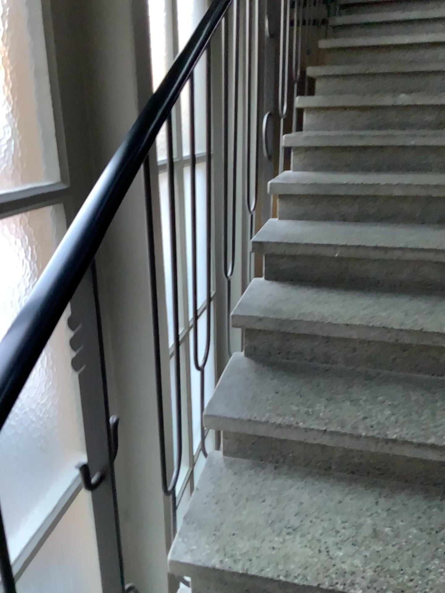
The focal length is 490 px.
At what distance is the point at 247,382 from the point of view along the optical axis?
57.6 inches

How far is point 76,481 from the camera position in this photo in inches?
58.1

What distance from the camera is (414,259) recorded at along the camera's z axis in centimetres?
165

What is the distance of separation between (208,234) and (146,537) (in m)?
1.18

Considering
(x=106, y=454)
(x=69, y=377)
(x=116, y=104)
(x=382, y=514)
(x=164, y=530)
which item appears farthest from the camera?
(x=164, y=530)

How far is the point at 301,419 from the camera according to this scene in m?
1.28

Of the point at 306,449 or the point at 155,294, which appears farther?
the point at 155,294

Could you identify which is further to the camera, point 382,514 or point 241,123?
point 241,123

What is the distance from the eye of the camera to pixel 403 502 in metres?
1.19

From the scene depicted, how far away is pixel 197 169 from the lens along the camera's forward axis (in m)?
1.21

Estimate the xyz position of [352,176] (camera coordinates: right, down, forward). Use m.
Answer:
(0.54, -0.47, 2.01)

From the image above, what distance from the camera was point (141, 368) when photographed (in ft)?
5.28

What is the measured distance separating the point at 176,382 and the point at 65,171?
0.64m

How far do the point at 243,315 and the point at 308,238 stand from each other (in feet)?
1.33

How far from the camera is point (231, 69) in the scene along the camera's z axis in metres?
1.43

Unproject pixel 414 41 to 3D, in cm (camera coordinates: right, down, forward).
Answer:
(112, -144, 283)

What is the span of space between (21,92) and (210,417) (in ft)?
3.19

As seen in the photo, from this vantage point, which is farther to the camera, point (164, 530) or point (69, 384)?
point (164, 530)

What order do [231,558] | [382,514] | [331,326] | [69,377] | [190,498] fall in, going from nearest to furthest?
1. [231,558]
2. [382,514]
3. [190,498]
4. [331,326]
5. [69,377]

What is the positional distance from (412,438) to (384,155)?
1.41 m

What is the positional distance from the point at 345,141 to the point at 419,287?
2.75ft

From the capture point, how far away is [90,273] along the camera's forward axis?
0.66 metres

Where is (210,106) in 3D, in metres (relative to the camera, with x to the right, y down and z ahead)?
(-0.03, -0.49, 1.30)
